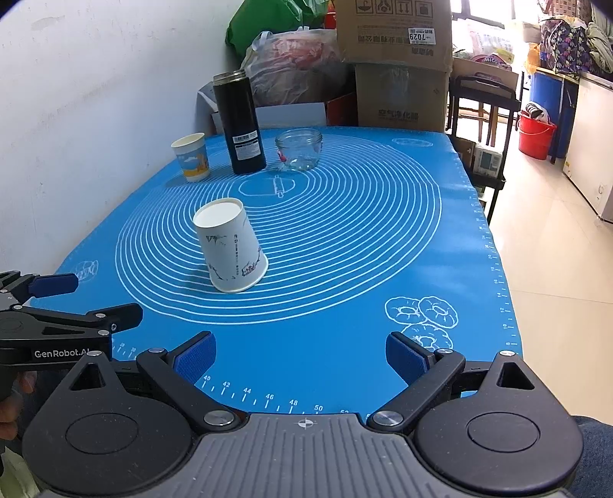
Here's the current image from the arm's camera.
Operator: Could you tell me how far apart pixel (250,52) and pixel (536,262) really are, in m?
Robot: ~1.278m.
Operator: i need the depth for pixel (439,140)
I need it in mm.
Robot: ~564mm.
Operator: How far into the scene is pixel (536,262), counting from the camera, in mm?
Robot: ~860mm.
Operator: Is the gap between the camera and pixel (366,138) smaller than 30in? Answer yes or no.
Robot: Yes.
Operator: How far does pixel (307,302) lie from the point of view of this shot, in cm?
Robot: ~27.4cm.
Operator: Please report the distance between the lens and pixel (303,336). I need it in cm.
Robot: ~24.5cm.
